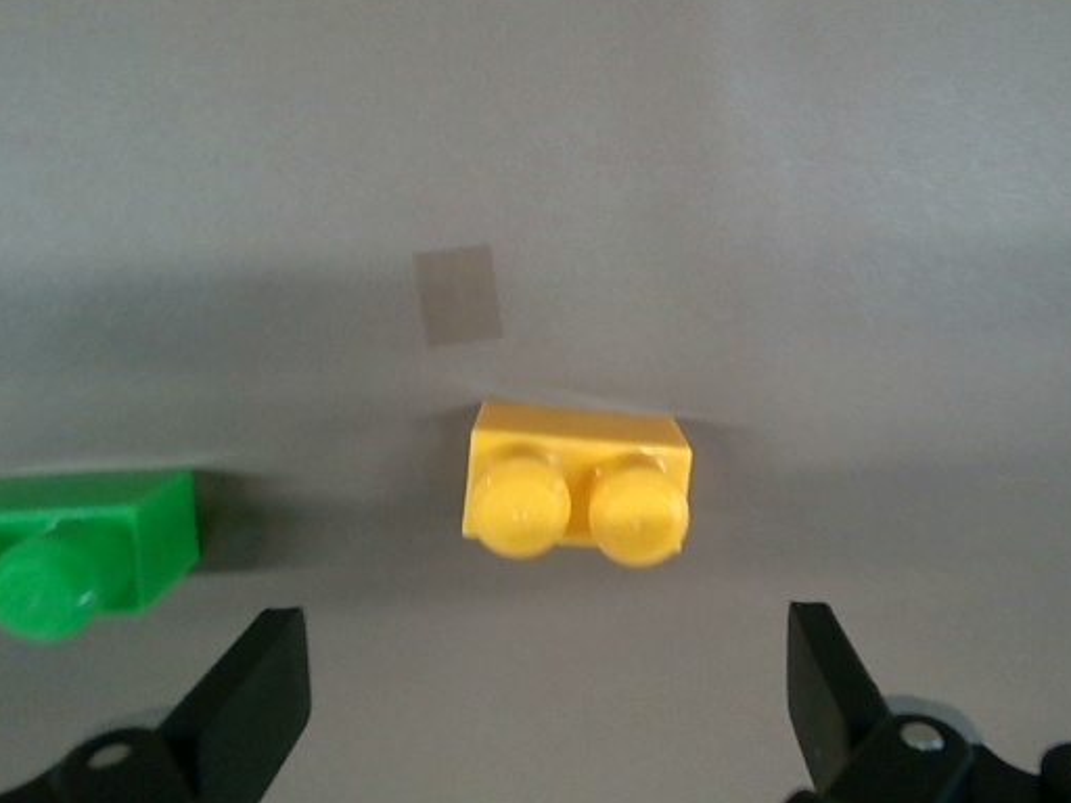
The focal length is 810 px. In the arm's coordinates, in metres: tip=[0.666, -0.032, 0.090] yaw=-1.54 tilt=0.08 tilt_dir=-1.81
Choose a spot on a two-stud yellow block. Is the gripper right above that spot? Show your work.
Two-stud yellow block: at (557, 477)
Where the gripper would land: (549, 531)
Gap right in the image ≈ 0.002 m
Gap up in the image ≈ 0.013 m
Image right, in the arm's axes = (cos(yaw), sin(yaw)) = (cos(-1.54), sin(-1.54)) = (0.031, -1.000)
Image up, in the arm's axes = (-sin(yaw), cos(yaw)) = (1.000, 0.031)
Move = gap right × image right + gap up × image up = 0.002 × (0.031, -1.000) + 0.013 × (1.000, 0.031) = (0.013, -0.002) m
New position = tip + move = (0.666, -0.032) + (0.013, -0.002) = (0.679, -0.034) m
Length of the move = √(0.013² + (-0.002)²) = 0.013 m
Lined up (within 0.02 m)? 0.013 < 0.02, so yes
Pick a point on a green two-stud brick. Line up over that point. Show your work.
Green two-stud brick: at (40, 555)
Where the gripper would land: (549, 531)
Gap right in the image ≈ -0.127 m
Gap up in the image ≈ 0.002 m
Image right, in the arm's axes = (cos(yaw), sin(yaw)) = (cos(-1.54), sin(-1.54)) = (0.031, -1.000)
Image up, in the arm's axes = (-sin(yaw), cos(yaw)) = (1.000, 0.031)
Move = gap right × image right + gap up × image up = -0.127 × (0.031, -1.000) + 0.002 × (1.000, 0.031) = (-0.002, 0.127) m
New position = tip + move = (0.666, -0.032) + (-0.002, 0.127) = (0.664, 0.095) m
Length of the move = √((-0.002)² + 0.127²) = 0.127 m
Lined up before moving (within 0.02 m)? 0.127 ≥ 0.02, so no
